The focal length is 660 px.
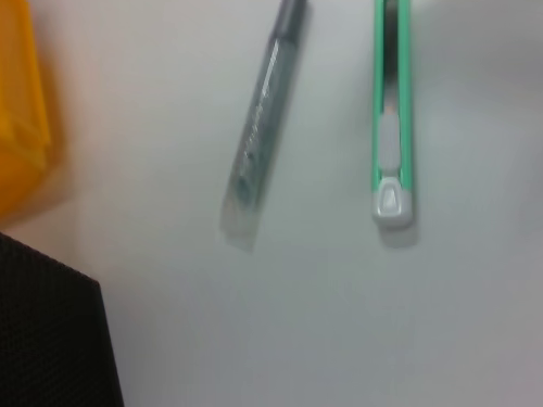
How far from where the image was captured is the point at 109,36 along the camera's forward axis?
1.390 feet

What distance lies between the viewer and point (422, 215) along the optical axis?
28.9 centimetres

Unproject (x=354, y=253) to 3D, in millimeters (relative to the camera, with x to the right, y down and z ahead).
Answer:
(36, 22, 291)

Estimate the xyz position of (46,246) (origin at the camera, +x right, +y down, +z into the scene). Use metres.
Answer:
(-0.123, 0.024, 0.356)

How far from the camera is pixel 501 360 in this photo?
251 mm

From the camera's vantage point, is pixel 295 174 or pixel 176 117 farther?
pixel 176 117

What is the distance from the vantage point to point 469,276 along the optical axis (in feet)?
0.885

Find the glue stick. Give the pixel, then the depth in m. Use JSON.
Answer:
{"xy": [264, 118], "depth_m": 0.339}

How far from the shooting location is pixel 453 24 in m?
0.334

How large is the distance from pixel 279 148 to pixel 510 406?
157mm

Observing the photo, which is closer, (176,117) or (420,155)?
(420,155)

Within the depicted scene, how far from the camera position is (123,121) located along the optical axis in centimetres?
38.2

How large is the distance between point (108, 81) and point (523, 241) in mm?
257

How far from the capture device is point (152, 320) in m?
0.311

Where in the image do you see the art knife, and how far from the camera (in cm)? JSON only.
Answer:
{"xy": [391, 112], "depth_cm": 31.4}

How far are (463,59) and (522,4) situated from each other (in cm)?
3.9

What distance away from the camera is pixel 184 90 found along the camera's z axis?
1.236 ft

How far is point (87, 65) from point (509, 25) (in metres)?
0.249

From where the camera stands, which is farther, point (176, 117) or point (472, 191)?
point (176, 117)
